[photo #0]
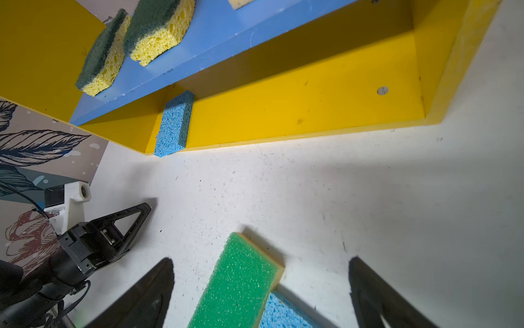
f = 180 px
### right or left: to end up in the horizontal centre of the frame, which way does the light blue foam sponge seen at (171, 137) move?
Right

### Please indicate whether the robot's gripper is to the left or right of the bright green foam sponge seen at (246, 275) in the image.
Right

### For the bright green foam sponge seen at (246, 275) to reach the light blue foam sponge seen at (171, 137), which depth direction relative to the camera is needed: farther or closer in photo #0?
Farther

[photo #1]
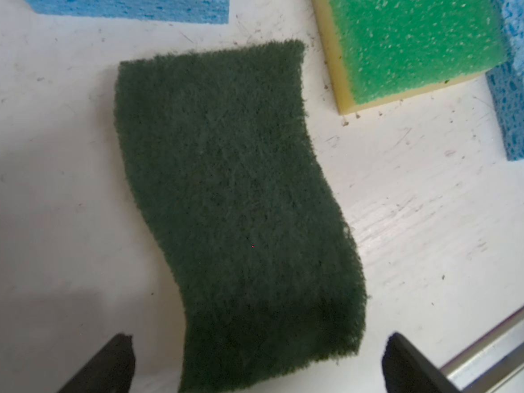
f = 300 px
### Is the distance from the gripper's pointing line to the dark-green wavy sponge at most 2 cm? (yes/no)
No

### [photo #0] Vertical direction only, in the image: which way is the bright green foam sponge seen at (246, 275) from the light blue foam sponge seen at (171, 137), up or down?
Down

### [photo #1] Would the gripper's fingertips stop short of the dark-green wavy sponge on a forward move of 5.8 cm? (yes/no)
No

